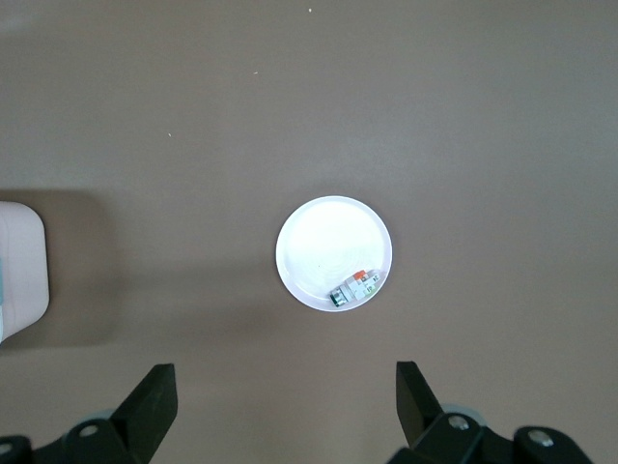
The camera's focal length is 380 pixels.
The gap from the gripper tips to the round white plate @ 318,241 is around 44.8 cm.
